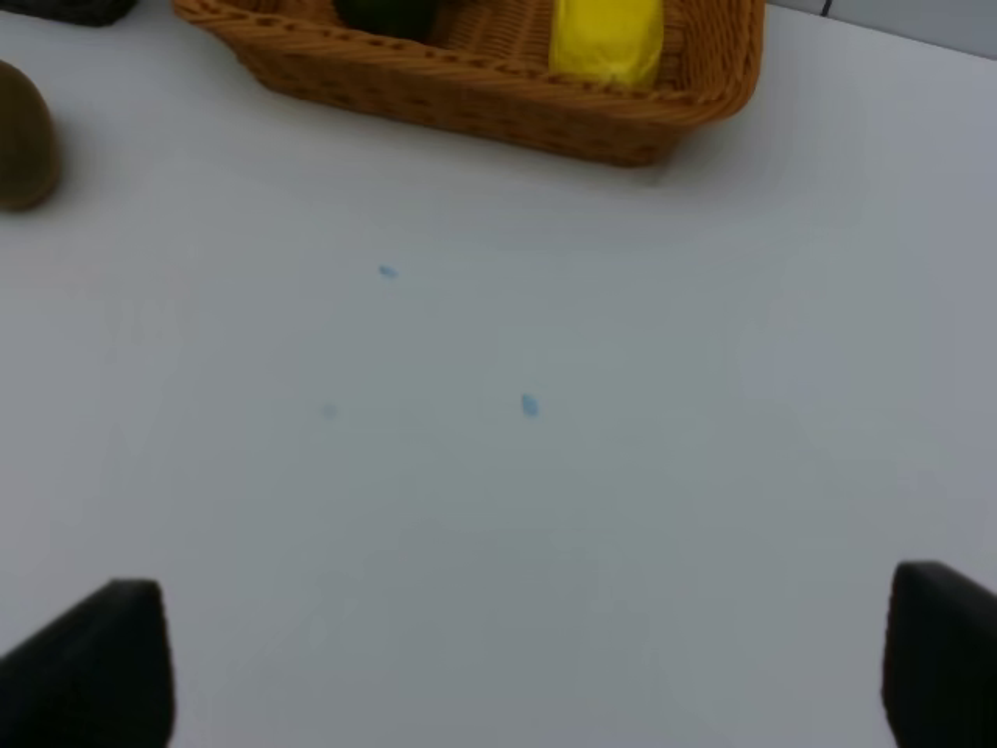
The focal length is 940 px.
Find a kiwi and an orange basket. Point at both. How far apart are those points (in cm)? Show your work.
Kiwi: at (24, 133), depth ≈ 45.3 cm
Orange basket: at (468, 94), depth ≈ 47.4 cm
Gap in the image plane ≈ 21.3 cm
Depth gap = 47.4 − 45.3 = 2.1 cm
Distance = √(gap in the image plane² + depth gap²) = √(21.3² + 2.1²) = 21.4 cm
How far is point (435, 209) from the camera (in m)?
0.490
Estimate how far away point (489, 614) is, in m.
0.372
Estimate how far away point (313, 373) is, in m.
0.429
